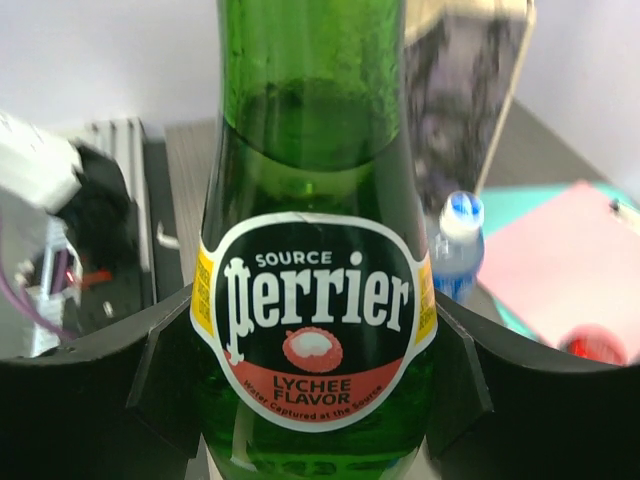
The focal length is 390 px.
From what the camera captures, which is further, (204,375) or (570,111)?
(570,111)

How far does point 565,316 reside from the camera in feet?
1.551

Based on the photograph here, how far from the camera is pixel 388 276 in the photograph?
0.247ft

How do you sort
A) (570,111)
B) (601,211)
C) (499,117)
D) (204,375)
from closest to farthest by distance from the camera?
(204,375), (499,117), (601,211), (570,111)

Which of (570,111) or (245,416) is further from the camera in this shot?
(570,111)

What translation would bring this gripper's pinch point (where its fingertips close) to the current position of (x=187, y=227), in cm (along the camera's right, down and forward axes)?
(-18.6, -3.5, 40.2)

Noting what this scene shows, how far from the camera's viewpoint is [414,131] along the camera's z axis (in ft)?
1.424

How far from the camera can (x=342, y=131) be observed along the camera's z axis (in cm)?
7.2

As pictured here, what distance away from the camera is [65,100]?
2.102 feet

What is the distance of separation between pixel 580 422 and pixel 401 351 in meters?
0.033

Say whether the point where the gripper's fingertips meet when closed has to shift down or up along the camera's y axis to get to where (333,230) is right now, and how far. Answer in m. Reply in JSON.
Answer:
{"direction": "up", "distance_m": 0.020}

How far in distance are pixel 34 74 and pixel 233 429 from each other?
73.2cm

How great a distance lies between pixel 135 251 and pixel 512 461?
51.0cm

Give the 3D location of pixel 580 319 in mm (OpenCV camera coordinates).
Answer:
(315, 97, 471)

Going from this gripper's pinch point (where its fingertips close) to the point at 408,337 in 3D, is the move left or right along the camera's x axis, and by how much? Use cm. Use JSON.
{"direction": "right", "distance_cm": 2.1}

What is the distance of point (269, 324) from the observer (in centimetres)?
7.4

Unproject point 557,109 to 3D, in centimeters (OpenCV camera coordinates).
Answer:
(43.8, -24.1, 71.9)

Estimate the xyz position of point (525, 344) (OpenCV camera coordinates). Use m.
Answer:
(0.043, 0.022, 0.083)

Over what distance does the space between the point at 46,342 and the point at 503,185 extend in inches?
26.11

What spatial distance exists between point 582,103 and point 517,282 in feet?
1.269

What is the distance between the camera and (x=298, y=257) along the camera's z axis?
0.071 metres

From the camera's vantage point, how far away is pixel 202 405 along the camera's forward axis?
0.295ft

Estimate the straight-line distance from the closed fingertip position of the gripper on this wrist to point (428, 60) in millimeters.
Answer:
298

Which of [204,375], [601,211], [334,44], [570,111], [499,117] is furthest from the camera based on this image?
[570,111]

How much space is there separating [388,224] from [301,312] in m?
0.023

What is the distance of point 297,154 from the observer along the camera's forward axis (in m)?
0.072

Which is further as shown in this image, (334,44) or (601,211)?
(601,211)
